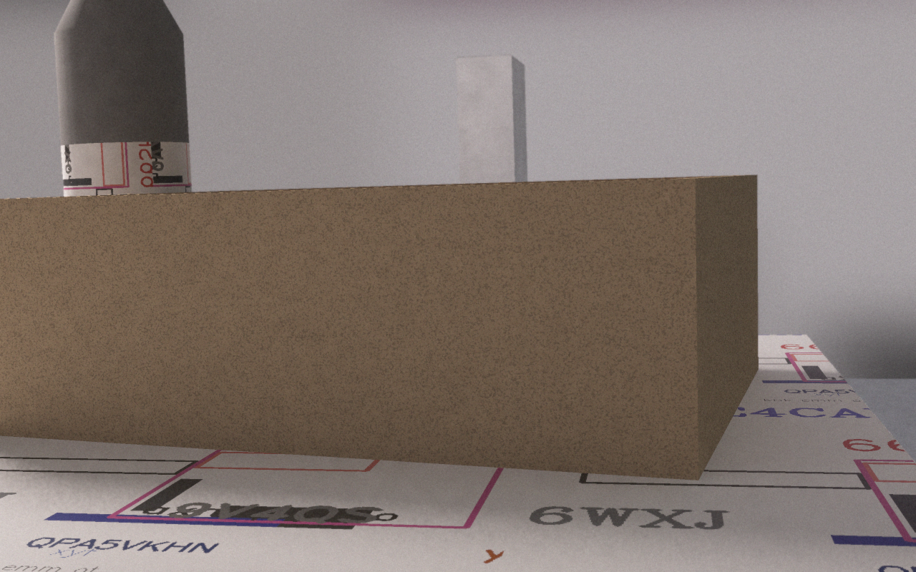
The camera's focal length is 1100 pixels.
Tell which is farther away: pixel (36, 222) or pixel (206, 518).
A) pixel (206, 518)
B) pixel (36, 222)
B)
For this image, determine the depth of pixel (76, 104).
A) 35 centimeters
B) 75 centimeters
C) 335 centimeters
D) 158 centimeters
B)
pixel (32, 322) or pixel (613, 420) nearer to camera
A) pixel (32, 322)
B) pixel (613, 420)
B)
So how far away from us is pixel (627, 460) in this picture?
A) 6 centimeters
B) 23 centimeters
C) 12 centimeters
D) 45 centimeters
D)
What depth does the camera see pixel (205, 292) at?
A) 30 centimeters
B) 88 centimeters
C) 51 centimeters
C)
I'm wondering how far pixel (206, 518) is from pixel (627, 460).
A) 17 centimeters
B) 10 centimeters
A)
